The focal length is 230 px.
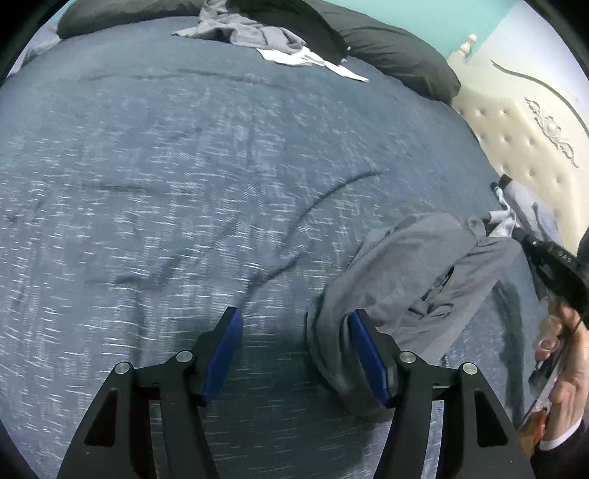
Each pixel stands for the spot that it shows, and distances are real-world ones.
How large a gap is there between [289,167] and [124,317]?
0.163 m

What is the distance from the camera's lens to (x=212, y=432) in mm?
83

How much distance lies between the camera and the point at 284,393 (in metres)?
0.107

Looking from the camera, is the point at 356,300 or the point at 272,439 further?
the point at 356,300

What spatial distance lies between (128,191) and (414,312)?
0.218 metres

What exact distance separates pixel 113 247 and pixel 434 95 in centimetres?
119.9

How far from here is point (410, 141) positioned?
0.337 m

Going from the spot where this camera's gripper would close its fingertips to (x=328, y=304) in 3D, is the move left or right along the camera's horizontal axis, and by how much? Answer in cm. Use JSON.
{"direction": "right", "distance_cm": 2.0}

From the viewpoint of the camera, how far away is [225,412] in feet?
0.300

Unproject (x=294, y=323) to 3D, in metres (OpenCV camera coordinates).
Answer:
(-0.001, 0.043, 0.131)

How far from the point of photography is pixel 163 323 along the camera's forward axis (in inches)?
4.01

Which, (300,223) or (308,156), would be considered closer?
(300,223)

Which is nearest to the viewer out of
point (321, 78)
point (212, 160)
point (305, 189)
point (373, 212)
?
point (212, 160)

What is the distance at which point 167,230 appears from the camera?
0.124m

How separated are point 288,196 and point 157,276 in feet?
0.354

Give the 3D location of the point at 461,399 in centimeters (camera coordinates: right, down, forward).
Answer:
(5.3, 4.8, 4.7)

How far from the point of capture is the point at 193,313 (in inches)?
4.38

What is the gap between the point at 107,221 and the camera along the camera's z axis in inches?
4.28

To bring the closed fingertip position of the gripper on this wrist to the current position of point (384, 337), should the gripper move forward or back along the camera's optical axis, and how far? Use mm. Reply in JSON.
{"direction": "back", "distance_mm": 44}

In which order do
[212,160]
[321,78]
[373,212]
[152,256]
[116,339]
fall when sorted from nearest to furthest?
[116,339]
[152,256]
[212,160]
[373,212]
[321,78]

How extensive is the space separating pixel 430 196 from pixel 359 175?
0.136 m

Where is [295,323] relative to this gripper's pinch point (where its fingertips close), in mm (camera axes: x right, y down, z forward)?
(0, 8, 0)

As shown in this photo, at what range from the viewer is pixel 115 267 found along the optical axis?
101 millimetres

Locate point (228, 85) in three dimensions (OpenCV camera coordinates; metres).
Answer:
(-0.082, -0.198, 0.210)

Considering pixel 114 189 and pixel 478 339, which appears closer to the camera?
pixel 114 189

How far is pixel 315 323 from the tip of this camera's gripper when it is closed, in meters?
0.015

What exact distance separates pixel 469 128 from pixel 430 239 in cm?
109.6
